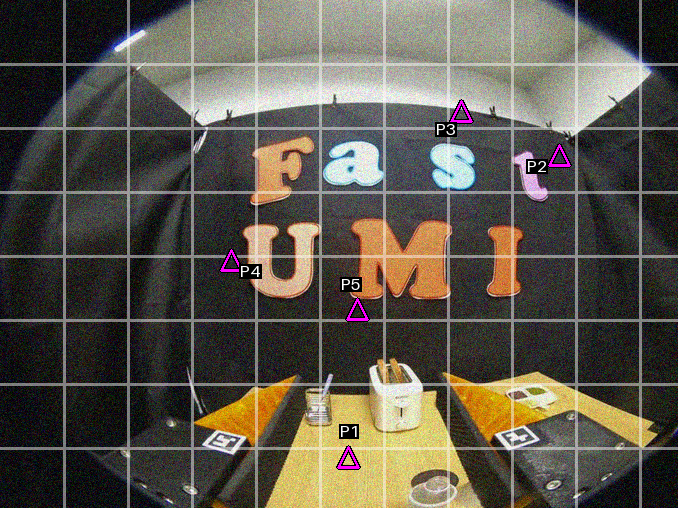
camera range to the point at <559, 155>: 33.3 inches
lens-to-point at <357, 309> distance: 31.9 inches
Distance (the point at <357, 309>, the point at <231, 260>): 19.3 inches
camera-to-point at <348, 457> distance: 14.8 inches
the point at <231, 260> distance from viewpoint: 34.9 inches
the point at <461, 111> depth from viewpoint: 35.8 inches
